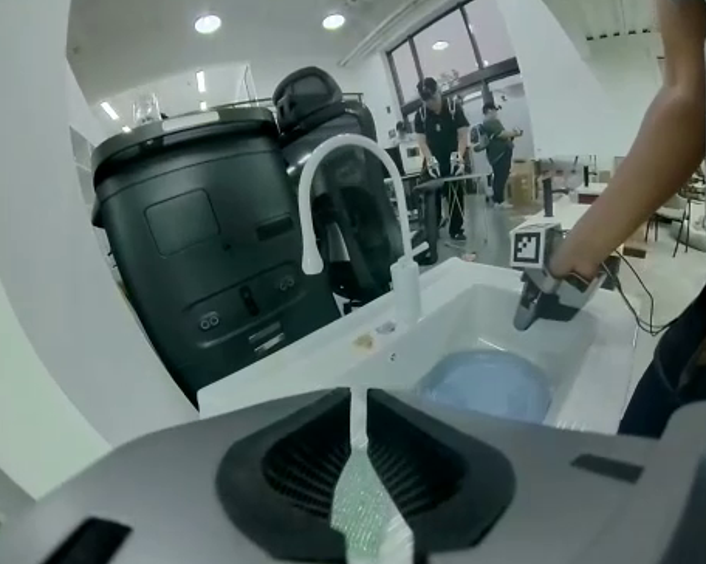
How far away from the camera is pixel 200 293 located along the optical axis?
20.65 inches

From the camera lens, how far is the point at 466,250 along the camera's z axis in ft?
7.00

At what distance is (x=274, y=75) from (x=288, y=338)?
6.84 metres

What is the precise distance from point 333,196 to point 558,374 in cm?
84.6

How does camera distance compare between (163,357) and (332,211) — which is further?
(332,211)

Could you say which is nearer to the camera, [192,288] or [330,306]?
[192,288]

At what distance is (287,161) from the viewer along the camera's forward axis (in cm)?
76.5

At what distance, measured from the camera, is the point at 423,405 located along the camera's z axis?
85mm

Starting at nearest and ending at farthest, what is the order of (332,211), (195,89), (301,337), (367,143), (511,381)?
(367,143) → (511,381) → (301,337) → (332,211) → (195,89)

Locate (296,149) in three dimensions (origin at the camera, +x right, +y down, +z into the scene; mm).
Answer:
(-200, -467, 745)

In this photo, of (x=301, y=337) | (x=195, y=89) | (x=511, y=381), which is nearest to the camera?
(x=511, y=381)

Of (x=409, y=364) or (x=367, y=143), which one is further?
(x=409, y=364)

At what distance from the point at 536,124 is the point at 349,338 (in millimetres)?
4747

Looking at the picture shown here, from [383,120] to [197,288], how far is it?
6.90 metres

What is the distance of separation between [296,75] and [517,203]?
13.380 feet

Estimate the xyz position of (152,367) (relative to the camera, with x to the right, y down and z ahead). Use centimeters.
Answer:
(-32.3, 14.0, 29.8)

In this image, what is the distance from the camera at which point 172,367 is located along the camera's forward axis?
1.693ft

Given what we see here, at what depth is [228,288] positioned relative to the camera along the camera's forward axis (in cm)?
56.6

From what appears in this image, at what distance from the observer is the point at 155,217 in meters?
0.43

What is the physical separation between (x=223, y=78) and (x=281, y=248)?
638.1cm

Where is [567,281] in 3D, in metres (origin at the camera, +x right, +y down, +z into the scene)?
(0.338, 0.000, 0.291)

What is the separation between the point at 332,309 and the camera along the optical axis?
808 millimetres

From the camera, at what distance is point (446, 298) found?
518 millimetres
